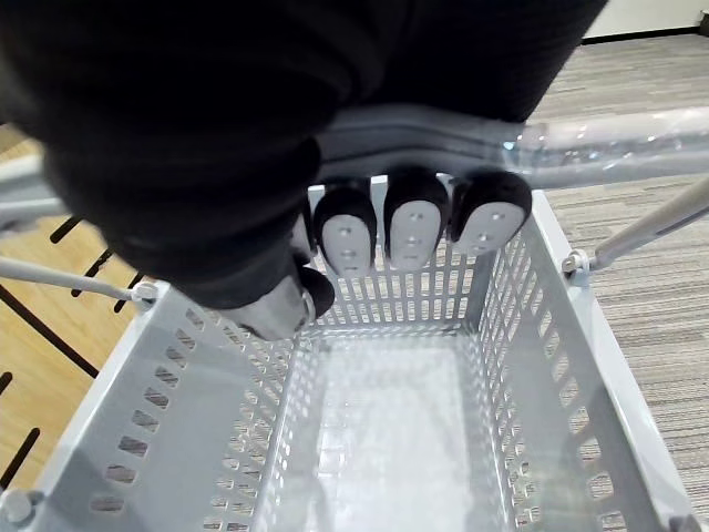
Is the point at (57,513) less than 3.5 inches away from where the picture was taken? no
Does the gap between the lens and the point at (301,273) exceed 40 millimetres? yes
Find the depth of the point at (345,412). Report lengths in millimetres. 341 millimetres
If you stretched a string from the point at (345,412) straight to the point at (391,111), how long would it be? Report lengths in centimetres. 32.2 centimetres
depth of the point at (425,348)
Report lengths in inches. 14.4 inches
